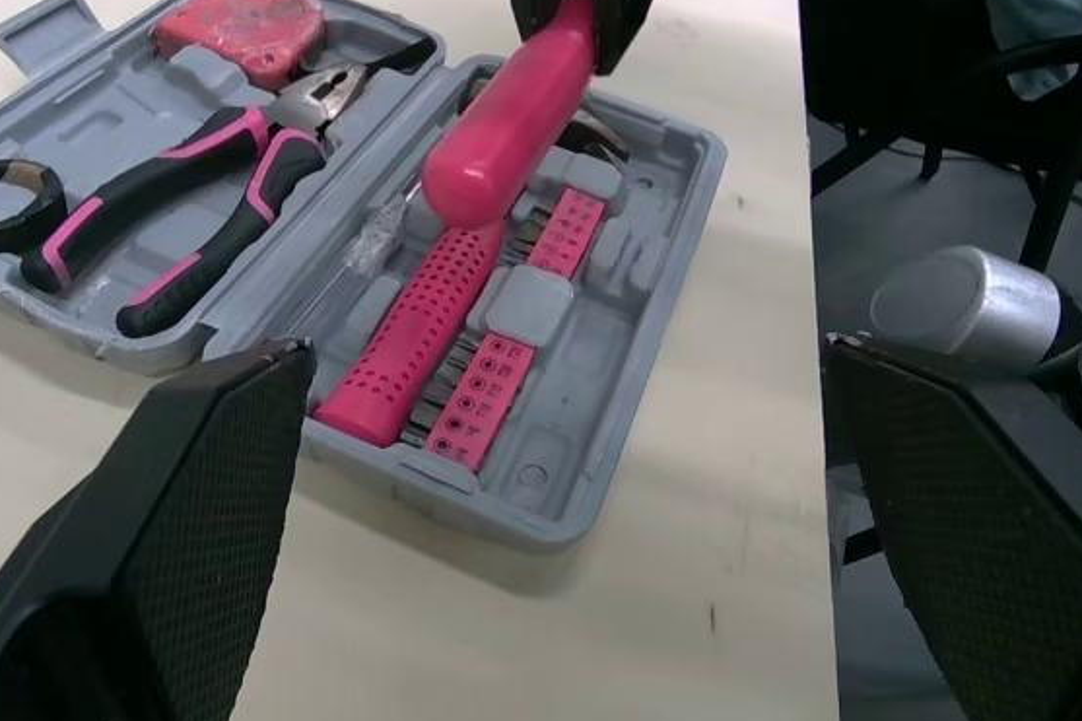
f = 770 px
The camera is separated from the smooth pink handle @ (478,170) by 17.2cm.
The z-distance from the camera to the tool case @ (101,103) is 29.0cm.
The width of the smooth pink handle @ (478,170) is 2.1cm.
